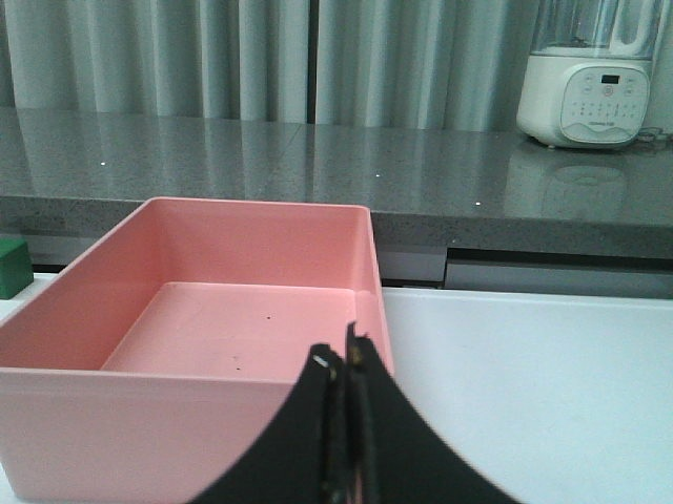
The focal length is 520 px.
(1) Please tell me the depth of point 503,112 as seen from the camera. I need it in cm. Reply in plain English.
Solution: The depth of point 503,112 is 117.0cm.
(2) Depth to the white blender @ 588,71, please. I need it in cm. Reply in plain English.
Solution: The camera sees the white blender @ 588,71 at a depth of 89.3cm.
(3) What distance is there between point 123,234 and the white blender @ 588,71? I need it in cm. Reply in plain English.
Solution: The 3D distance between point 123,234 and the white blender @ 588,71 comes to 80.3cm.
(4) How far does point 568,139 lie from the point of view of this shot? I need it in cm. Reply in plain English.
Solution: The distance between the lens and point 568,139 is 93.6cm.
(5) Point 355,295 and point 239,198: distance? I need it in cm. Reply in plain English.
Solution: Going straight from point 355,295 to point 239,198 covers 17.6cm.
